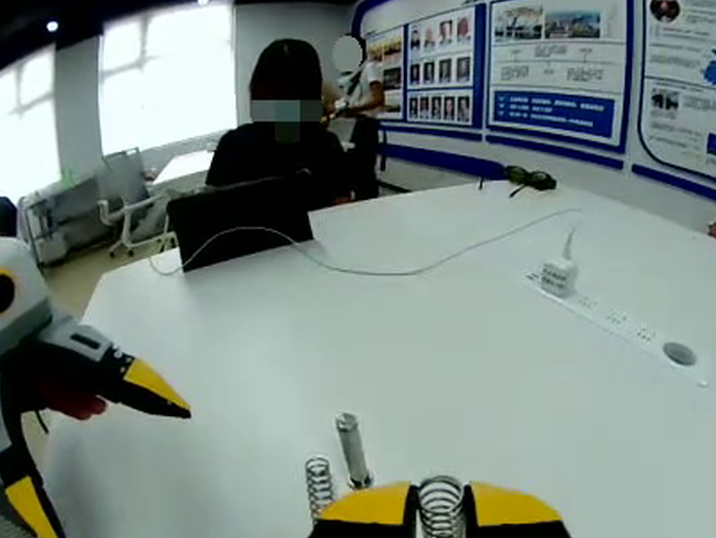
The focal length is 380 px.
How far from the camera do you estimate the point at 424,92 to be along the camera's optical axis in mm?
3342

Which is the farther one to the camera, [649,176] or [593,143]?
[593,143]

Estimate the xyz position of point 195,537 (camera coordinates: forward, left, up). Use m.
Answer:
(0.177, 0.114, -0.159)

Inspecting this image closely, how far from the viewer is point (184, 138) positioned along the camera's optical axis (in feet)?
13.438

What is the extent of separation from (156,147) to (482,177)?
3.738 metres

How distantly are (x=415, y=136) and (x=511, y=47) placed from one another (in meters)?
1.550

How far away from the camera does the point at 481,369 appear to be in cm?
29.8

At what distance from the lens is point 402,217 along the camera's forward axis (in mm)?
709

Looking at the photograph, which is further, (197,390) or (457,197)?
(457,197)

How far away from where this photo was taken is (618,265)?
462 millimetres

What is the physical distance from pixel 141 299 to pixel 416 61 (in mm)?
3615

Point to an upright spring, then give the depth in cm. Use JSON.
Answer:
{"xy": [440, 513], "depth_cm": 10.4}

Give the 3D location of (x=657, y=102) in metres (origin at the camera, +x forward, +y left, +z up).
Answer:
(1.410, -1.535, 0.981)

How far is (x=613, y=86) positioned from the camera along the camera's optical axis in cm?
164.2

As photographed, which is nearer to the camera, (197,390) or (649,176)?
(197,390)

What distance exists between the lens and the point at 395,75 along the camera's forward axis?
12.177 feet

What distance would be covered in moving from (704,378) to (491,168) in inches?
112.09

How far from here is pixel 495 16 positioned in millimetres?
2281
